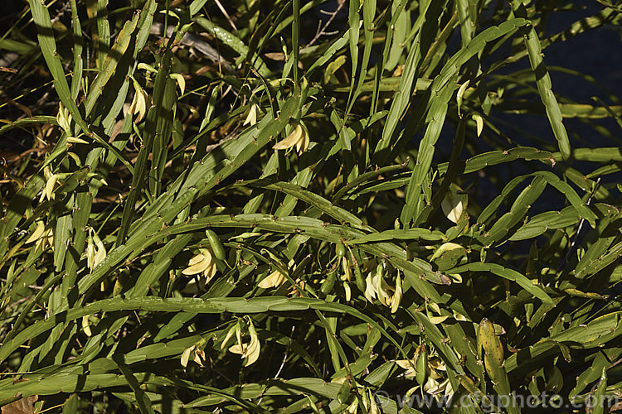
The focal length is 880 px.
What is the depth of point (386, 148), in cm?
52.1
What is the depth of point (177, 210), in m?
0.501
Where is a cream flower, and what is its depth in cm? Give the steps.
Position in the image: (247, 346)
Edges: (247, 366), (249, 318)
Span in pixels = sqrt((249 - 247)^2 + (366 - 318)^2) = 48 px
Physical span ≈ 2.6 cm
Distance = focal length * physical span / span in pixels = 880 * 2.6 / 48 = 47.7 cm
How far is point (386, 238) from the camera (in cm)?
45.5
